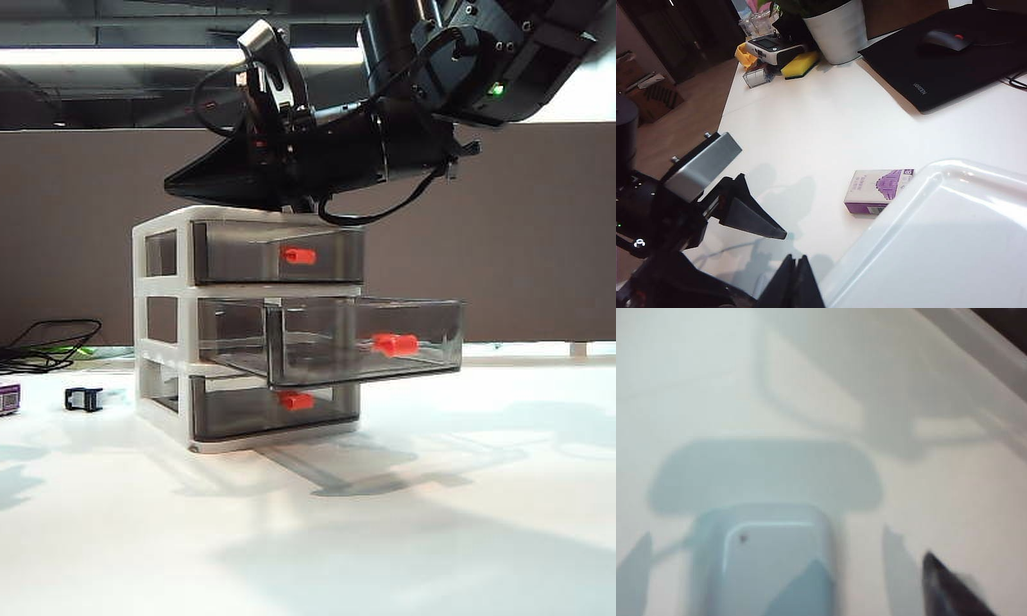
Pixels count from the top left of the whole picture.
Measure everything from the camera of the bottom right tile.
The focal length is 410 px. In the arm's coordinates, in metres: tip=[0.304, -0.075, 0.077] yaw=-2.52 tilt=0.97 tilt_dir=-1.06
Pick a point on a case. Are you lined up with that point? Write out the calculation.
Case: at (767, 559)
Spot straight below the gripper: (751, 579)
Gap right in the picture ~ 0.004 m
Gap up in the picture ~ 0.006 m
Picture right, in the arm's axes = (cos(yaw), sin(yaw)) = (cos(-2.52), sin(-2.52)) = (-0.813, -0.582)
Picture up, in the arm's axes = (-sin(yaw), cos(yaw)) = (0.582, -0.813)
Move = gap right * picture right + gap up * picture up = 0.004 * (-0.813, -0.582) + 0.006 * (0.582, -0.813) = (0.000, -0.007) m
New position = tip + move = (0.304, -0.075) + (0.000, -0.007) = (0.304, -0.082) m
Distance to move = sqrt(0.000**2 + (-0.007)**2) = 0.007 m
Lined up (within 0.02 m)? 0.007 < 0.02, so yes
